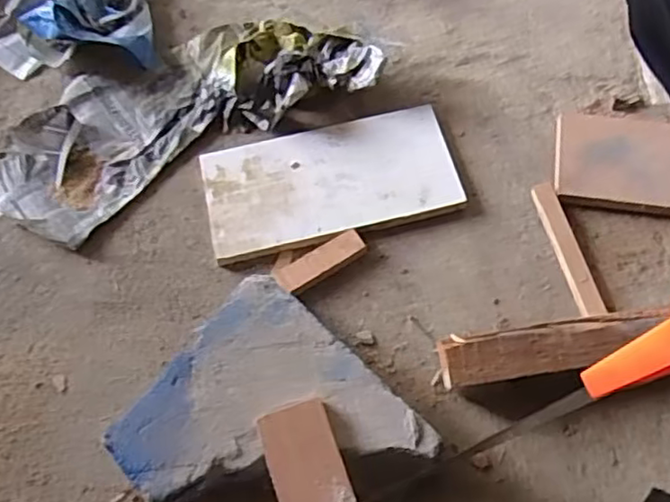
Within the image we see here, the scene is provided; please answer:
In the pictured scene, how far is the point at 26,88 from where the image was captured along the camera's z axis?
2.649 feet

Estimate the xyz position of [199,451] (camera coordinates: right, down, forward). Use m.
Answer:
(-0.110, 0.164, 0.528)

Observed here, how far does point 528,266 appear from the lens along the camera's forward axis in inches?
26.24

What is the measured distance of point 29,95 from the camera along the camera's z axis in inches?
31.64

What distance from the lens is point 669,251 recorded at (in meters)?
0.66

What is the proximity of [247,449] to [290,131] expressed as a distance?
36.6 cm

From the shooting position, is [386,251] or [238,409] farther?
[386,251]

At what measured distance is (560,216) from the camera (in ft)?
2.21

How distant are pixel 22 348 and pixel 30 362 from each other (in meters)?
0.02

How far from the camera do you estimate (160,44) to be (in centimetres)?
82.1

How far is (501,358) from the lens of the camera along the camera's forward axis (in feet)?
1.87

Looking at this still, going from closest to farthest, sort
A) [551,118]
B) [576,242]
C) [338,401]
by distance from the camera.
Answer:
[338,401], [576,242], [551,118]

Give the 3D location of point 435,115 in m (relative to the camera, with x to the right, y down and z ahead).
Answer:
(0.118, -0.157, 0.747)

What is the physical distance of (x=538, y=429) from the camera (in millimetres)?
589

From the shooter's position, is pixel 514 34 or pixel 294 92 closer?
pixel 294 92

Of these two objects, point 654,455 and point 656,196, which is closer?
point 654,455

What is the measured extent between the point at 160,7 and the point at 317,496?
65.4 cm

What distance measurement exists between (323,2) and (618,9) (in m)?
0.38

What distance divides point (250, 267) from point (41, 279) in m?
0.22

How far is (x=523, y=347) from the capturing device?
22.50 inches

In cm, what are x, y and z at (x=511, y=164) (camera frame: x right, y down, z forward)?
(20.0, -9.7, 71.6)

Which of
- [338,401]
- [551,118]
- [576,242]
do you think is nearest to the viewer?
[338,401]

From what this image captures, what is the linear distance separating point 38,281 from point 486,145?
50.7cm
